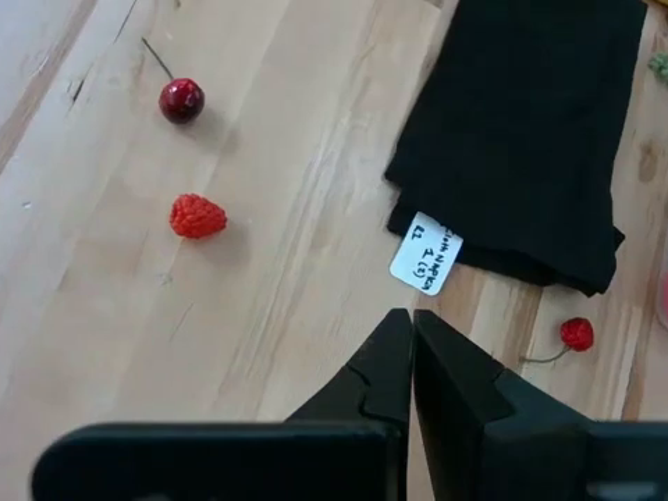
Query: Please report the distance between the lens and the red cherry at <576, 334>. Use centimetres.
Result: 27.7 cm or so.
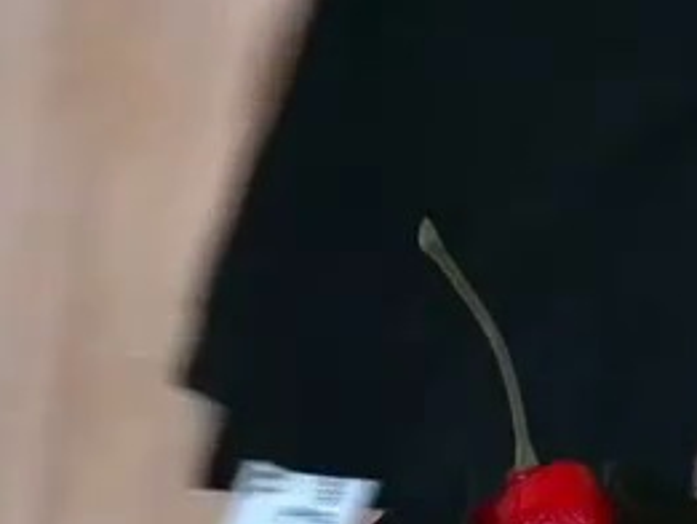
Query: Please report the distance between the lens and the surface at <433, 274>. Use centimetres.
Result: 23.4 cm or so.
